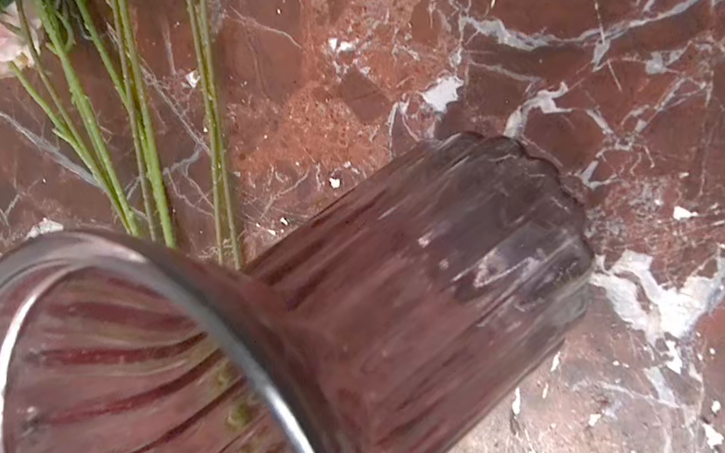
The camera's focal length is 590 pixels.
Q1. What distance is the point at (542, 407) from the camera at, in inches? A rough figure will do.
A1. about 12 inches

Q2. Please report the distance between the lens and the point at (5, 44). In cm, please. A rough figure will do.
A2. about 39 centimeters

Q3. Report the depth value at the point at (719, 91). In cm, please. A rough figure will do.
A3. about 24 centimeters

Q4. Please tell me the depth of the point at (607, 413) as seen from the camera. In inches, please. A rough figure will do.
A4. about 11 inches

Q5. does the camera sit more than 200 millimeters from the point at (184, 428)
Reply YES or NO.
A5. NO

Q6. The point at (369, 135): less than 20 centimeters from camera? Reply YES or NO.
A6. NO

